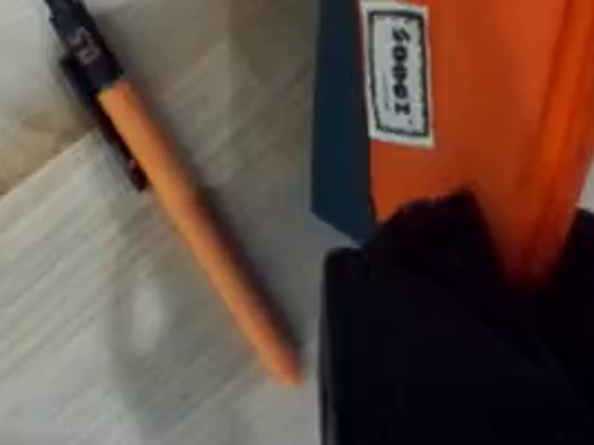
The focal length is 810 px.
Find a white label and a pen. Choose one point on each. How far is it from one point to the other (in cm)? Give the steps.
White label: at (395, 21), depth ≈ 20.0 cm
Pen: at (96, 76), depth ≈ 21.7 cm
Gap in the image plane ≈ 7.9 cm
Depth gap = 21.7 − 20.0 = 1.7 cm
Total distance = √(gap in the image plane² + depth gap²) = √(7.9² + 1.7²) = 8.1 cm
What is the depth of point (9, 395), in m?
0.241
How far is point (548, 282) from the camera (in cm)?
17.2
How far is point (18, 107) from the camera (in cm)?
22.2
